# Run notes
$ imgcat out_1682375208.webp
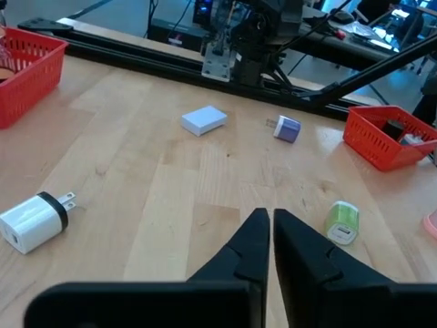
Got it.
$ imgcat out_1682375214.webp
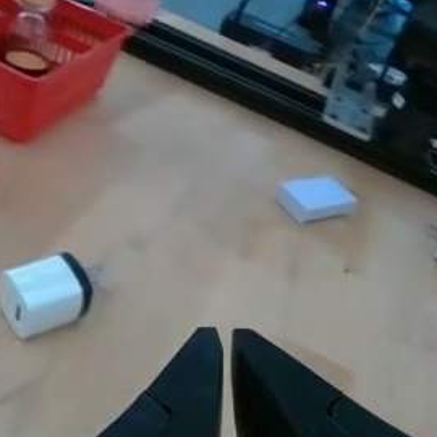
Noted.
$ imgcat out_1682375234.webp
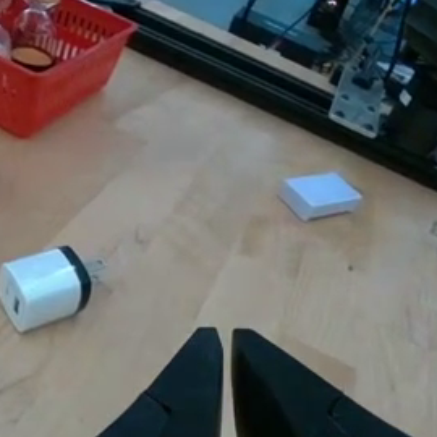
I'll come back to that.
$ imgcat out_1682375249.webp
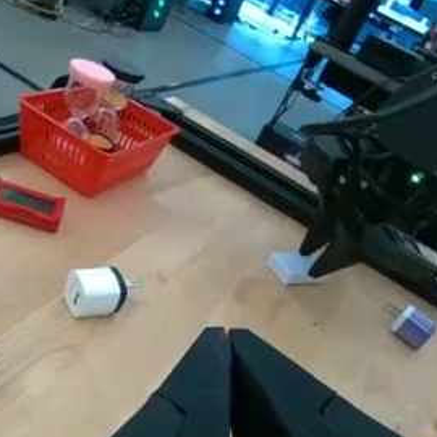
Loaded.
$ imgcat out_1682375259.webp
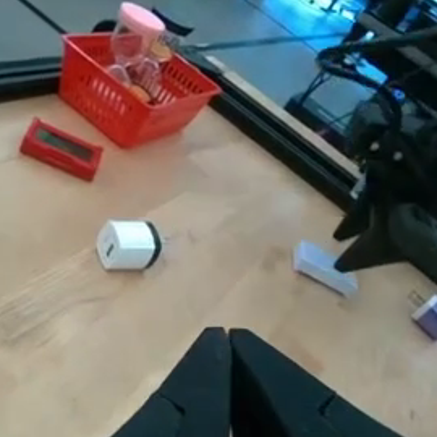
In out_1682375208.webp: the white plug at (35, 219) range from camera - 20.8 centimetres
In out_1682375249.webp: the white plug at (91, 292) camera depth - 35.8 centimetres
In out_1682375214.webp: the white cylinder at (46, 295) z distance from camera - 23.6 centimetres
